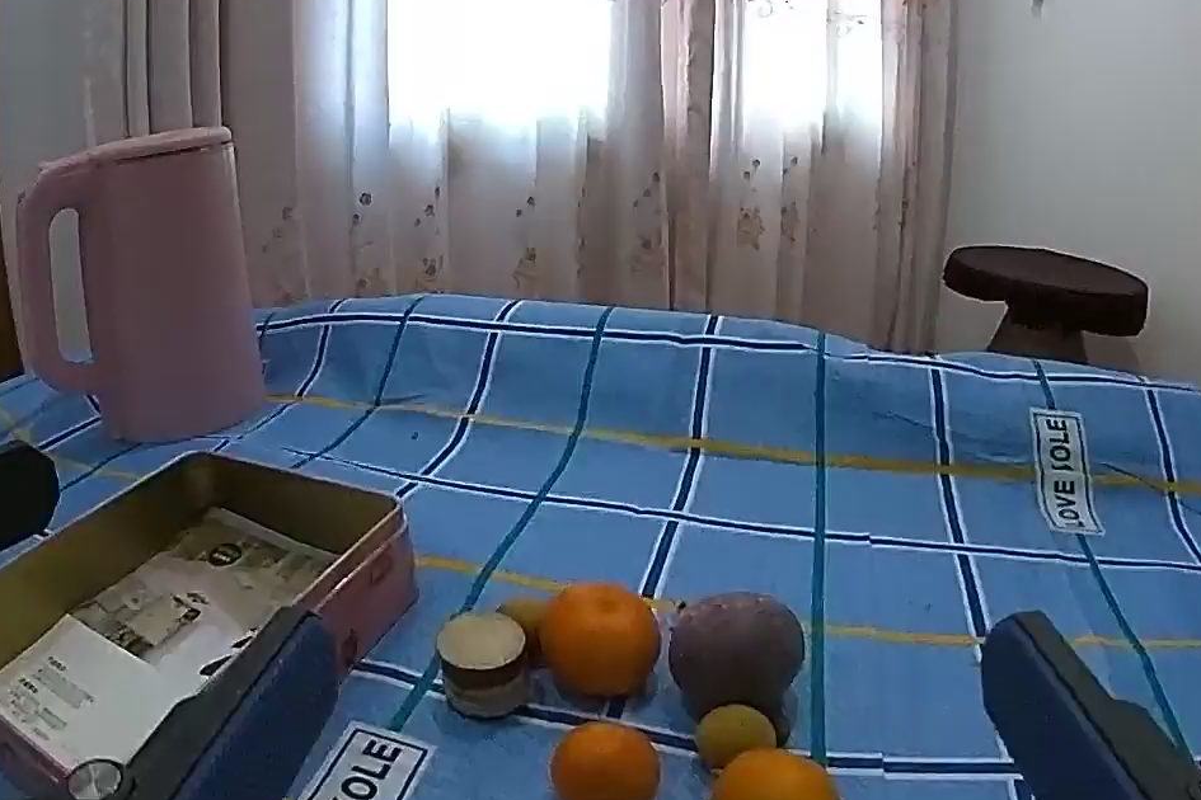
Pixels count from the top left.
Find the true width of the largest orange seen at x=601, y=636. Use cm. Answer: Approximately 4.5cm.
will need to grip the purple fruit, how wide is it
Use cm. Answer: Approximately 5.0cm.
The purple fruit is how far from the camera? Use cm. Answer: Approximately 26.6cm.
